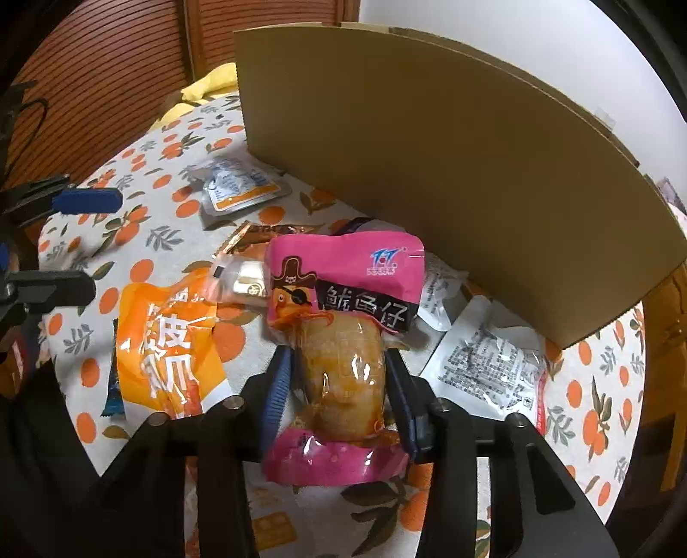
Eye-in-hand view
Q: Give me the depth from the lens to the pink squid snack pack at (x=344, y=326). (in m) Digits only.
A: 0.100
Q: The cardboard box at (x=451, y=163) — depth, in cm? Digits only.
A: 11.0
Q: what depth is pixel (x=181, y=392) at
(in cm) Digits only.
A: 9.8
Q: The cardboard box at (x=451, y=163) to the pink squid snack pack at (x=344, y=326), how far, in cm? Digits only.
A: 9.2
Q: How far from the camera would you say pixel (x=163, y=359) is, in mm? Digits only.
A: 103
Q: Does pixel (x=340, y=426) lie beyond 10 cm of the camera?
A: no
